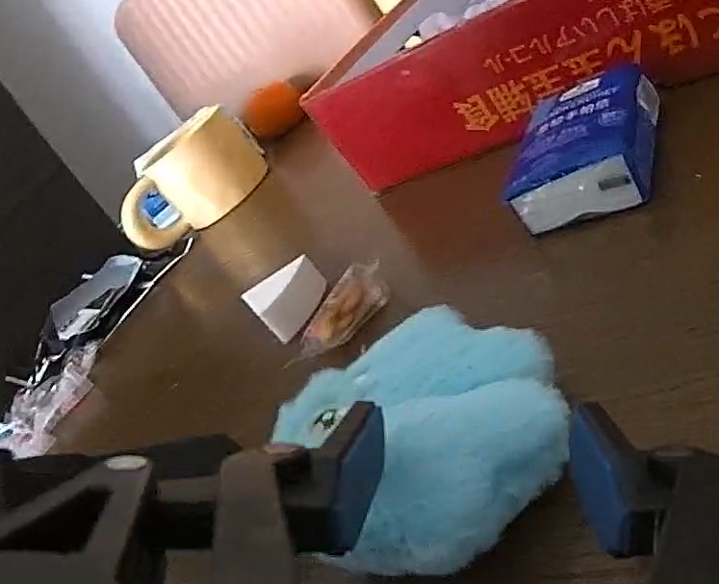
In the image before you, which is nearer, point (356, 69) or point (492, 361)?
point (492, 361)

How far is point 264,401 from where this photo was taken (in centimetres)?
32.2

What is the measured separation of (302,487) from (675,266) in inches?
6.23

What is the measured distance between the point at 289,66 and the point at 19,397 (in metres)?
0.450

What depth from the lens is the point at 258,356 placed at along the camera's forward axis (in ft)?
1.192

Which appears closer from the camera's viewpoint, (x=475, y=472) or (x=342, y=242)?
(x=475, y=472)

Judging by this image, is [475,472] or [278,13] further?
[278,13]

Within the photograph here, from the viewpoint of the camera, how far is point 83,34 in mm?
3627

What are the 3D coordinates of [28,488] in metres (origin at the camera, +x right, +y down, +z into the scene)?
(-0.075, 0.044, 0.145)

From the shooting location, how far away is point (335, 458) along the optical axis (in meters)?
0.113

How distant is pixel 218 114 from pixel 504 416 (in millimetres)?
531

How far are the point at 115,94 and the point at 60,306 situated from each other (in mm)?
3636

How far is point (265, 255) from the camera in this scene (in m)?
0.478

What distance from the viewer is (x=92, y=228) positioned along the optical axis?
729 millimetres

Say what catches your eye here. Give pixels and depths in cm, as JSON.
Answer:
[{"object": "pink suitcase", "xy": [223, 9], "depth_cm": 74.3}]

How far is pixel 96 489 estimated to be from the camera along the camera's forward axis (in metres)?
0.094

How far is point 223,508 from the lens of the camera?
89 mm

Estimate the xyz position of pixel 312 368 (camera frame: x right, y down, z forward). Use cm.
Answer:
(-2.1, 3.3, 31.5)
